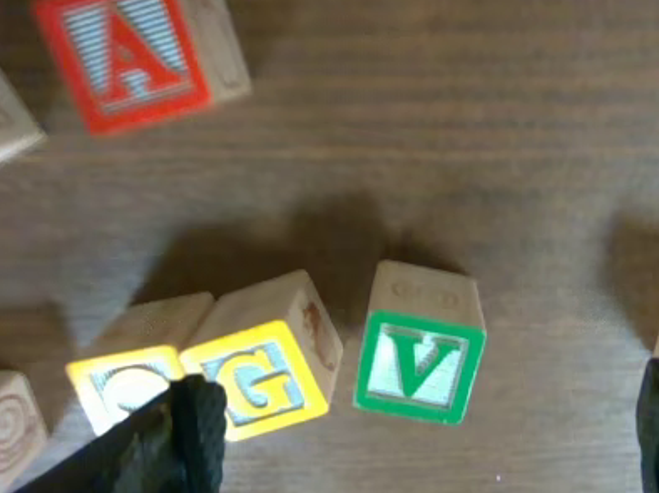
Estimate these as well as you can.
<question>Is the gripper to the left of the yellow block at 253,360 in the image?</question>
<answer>No.</answer>
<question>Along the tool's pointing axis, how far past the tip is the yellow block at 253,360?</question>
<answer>Around 4.0 cm to go.</answer>
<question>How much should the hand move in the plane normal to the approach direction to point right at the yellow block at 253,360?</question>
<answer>Move the gripper 4.1 cm left and 2.6 cm down.</answer>
